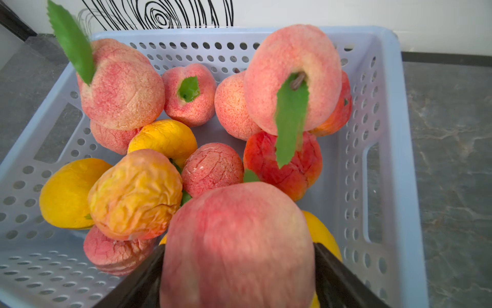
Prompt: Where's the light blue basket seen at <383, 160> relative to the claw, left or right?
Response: Right.

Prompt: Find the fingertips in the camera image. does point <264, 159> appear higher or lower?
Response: Higher.

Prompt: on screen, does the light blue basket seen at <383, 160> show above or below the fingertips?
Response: Above.

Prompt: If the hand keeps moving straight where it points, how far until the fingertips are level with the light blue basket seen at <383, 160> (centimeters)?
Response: About 4.0 centimeters.

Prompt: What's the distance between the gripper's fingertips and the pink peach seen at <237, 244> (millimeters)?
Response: About 34 millimeters.

